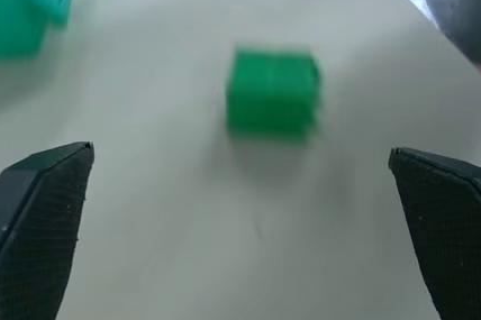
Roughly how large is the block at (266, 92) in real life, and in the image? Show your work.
Actual size ~ 4.1 cm
Edges: (226, 89), (319, 97)
Size in pixels = sqrt((319 - 226)**2 + (97 - 89)**2) = 93 px
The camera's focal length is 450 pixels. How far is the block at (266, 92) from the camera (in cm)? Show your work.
Distance = focal length * actual size / size in pixels = 450 * 4.1 / 93 = 19.8 cm
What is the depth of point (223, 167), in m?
0.205
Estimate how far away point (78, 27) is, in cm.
31.2
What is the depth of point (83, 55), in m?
0.285
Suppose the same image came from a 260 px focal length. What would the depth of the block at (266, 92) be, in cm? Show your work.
Distance = focal length * actual size / size in pixels = 260 * 4.1 / 93 = 11.5 cm
